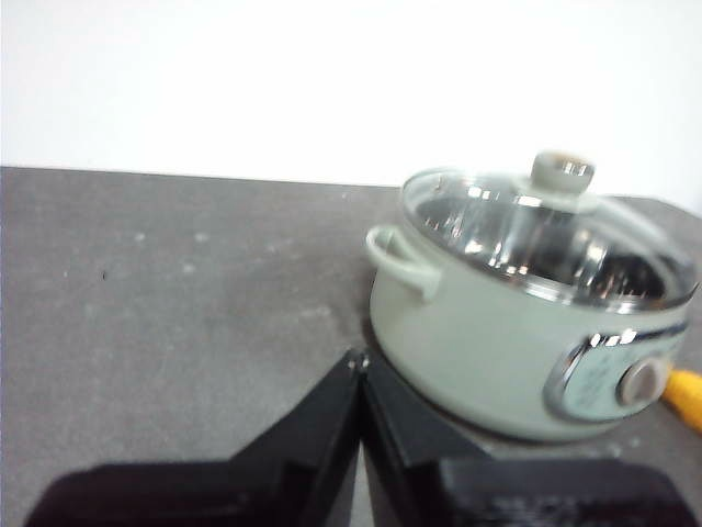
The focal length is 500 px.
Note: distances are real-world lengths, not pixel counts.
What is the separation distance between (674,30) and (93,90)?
0.95 meters

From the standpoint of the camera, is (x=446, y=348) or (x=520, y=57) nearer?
(x=446, y=348)

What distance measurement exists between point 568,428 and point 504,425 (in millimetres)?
46

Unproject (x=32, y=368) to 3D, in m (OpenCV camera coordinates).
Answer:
(-0.242, 0.077, 0.371)

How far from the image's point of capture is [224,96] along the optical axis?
0.71 m

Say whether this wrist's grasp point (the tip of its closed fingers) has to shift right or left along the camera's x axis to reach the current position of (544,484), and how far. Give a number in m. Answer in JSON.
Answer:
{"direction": "right", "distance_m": 0.020}

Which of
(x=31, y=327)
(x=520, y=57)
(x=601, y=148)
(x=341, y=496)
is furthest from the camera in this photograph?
(x=601, y=148)

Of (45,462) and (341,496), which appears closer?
(341,496)

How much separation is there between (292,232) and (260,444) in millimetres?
569

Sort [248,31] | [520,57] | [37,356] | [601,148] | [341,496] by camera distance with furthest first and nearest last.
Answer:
[601,148], [520,57], [248,31], [37,356], [341,496]

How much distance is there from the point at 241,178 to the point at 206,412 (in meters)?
0.48

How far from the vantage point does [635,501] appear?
2.05 inches

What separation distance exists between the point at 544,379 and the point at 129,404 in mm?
291

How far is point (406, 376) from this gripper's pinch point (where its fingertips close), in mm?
282

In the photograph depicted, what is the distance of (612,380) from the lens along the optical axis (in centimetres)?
33.6

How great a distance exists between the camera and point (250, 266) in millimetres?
553

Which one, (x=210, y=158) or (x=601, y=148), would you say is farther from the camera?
(x=601, y=148)

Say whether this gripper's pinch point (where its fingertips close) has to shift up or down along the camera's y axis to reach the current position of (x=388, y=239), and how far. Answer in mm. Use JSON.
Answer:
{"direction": "up", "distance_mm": 47}

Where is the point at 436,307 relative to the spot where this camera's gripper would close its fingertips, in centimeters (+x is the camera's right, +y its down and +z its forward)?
(5.6, 0.5, 22.8)

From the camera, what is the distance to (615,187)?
1045 millimetres

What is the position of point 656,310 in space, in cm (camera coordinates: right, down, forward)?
(19.5, 3.0, 32.9)

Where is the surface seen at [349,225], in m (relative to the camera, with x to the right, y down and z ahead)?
(-0.013, -0.054, 0.691)

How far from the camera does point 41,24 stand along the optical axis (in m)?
0.60

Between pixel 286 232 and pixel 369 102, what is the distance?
27.8cm

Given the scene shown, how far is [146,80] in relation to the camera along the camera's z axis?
26.44 inches

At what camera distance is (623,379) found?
33.5cm

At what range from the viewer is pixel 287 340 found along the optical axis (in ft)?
1.48
